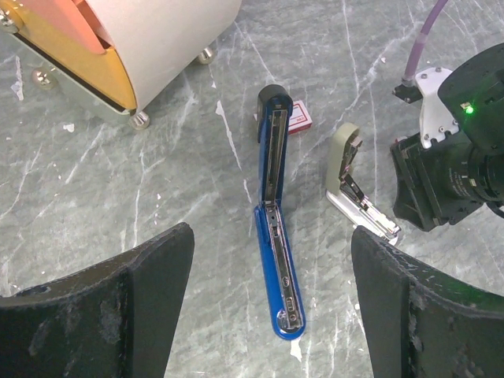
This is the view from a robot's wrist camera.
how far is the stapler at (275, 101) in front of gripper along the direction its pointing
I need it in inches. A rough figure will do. 6 inches
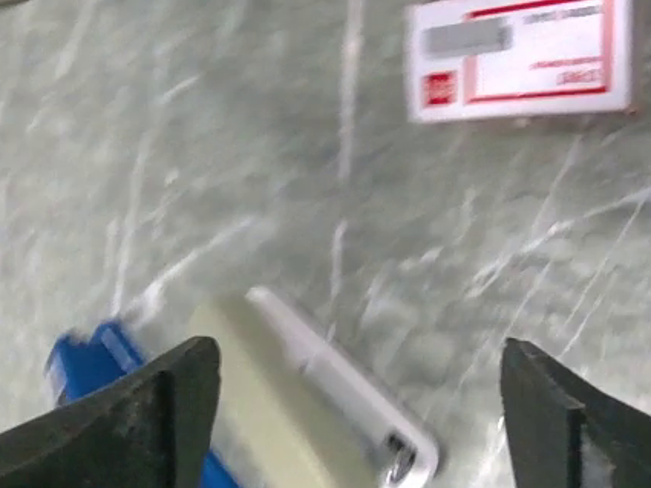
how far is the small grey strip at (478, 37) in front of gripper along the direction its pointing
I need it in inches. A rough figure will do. 4 inches
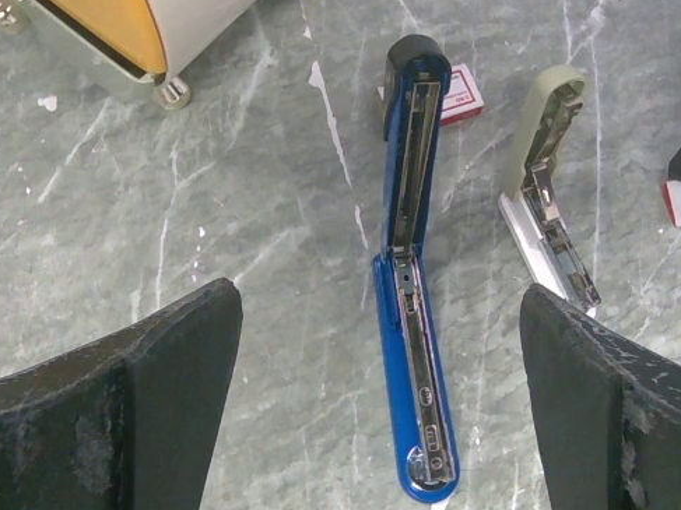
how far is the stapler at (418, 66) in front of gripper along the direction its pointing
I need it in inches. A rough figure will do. 6 inches
